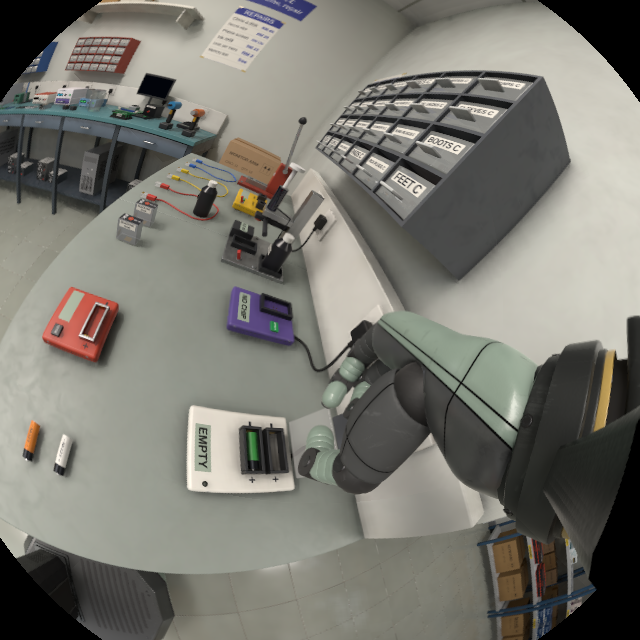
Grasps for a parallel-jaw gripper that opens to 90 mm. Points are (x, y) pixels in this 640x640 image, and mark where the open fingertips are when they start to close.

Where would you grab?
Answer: [[115, 227], [143, 236]]

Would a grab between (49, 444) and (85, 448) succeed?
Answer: Yes

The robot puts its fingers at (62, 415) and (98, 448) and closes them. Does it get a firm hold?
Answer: No

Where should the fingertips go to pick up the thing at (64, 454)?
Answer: [[53, 449], [76, 462]]

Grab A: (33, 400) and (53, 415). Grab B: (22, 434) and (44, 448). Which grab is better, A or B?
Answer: B

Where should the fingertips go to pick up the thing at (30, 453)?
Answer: [[23, 436], [42, 448]]

